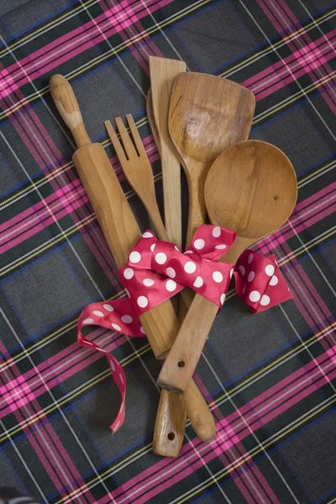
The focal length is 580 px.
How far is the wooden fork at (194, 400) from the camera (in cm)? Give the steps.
Opposite edges: (119, 118), (210, 438)
Actual size across the line of sight ≈ 39.1 cm
Size in pixels = √((210 − 119)² + (438 − 118)²) = 333 px
Depth = focal length × actual size ÷ size in pixels = 580 × 39.1 ÷ 333 = 68.1 cm
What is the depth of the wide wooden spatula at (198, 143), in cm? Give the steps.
Opposite edges: (220, 77), (186, 247)
Actual size across the line of sight ≈ 20.6 cm
Size in pixels = √((220 − 186)² + (247 − 77)²) = 173 px
Depth = focal length × actual size ÷ size in pixels = 580 × 20.6 ÷ 173 = 69.1 cm
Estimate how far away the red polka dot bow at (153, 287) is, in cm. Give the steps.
Opposite edges: (110, 428), (290, 291)
Actual size across the line of sight ≈ 25.1 cm
Size in pixels = √((290 − 110)² + (428 − 291)²) = 226 px
Depth = focal length × actual size ÷ size in pixels = 580 × 25.1 ÷ 226 = 64.4 cm
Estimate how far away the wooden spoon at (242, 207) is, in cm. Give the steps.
Opposite edges: (243, 141), (183, 392)
Actual size across the line of sight ≈ 29.7 cm
Size in pixels = √((243 − 183)² + (392 − 141)²) = 258 px
Depth = focal length × actual size ÷ size in pixels = 580 × 29.7 ÷ 258 = 66.8 cm
